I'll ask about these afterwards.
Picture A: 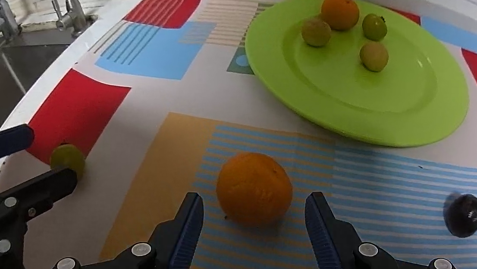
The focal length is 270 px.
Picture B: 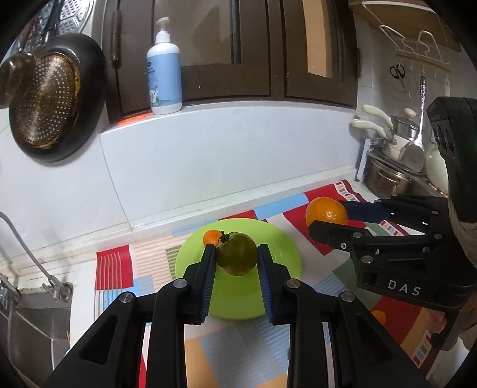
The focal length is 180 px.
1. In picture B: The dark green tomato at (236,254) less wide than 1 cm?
No
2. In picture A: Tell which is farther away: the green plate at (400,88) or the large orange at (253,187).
The green plate.
